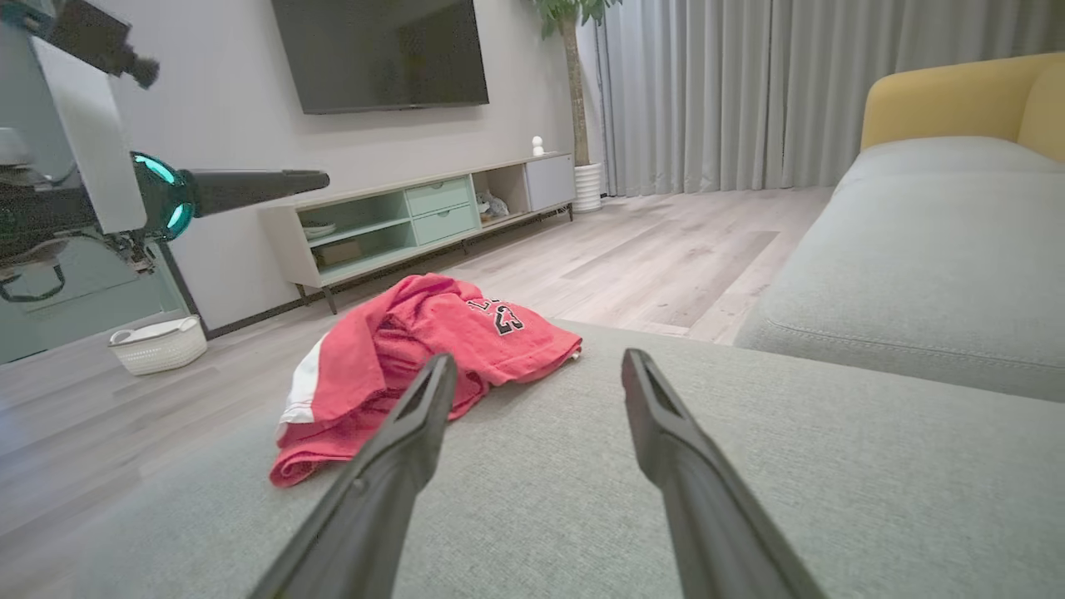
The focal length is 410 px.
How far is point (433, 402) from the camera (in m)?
0.09
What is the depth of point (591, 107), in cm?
357.0
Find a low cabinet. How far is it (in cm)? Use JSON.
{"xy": [415, 221], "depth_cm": 214.2}
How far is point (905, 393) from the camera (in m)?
0.28
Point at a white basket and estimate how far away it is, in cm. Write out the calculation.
Position in the image: (158, 346)
Edges: (153, 324), (163, 371)
Span in pixels = √((163 - 153)² + (371 - 324)²) = 48 px
Physical span ≈ 19.5 cm
Depth = focal length × physical span / span in pixels = 410 × 19.5 / 48 = 166.6 cm
